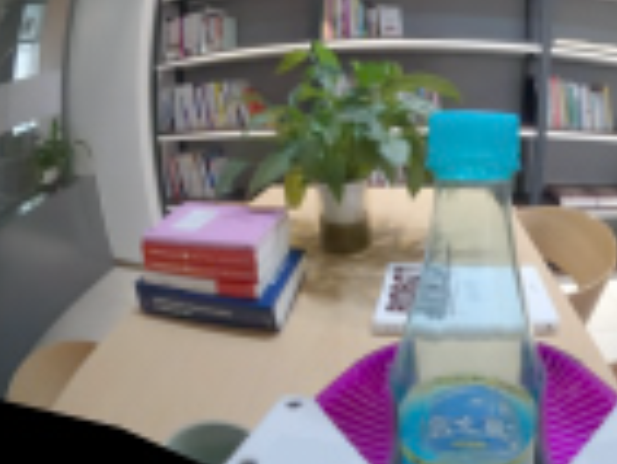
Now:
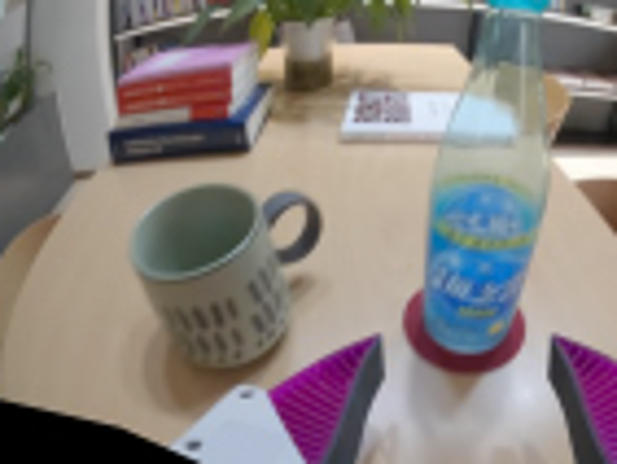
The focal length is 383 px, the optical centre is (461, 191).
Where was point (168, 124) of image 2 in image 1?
[195, 292]
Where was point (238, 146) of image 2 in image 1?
[267, 327]
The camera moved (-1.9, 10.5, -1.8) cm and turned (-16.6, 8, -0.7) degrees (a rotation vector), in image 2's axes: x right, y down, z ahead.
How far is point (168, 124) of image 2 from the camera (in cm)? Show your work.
Match in image 1: (195, 292)
Lens distortion: too large to triangulate
Estimated depth ≈ 39.0 cm
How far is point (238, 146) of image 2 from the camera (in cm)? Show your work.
Match in image 1: (267, 327)
Lens distortion: too large to triangulate
Estimated depth ≈ 43.1 cm
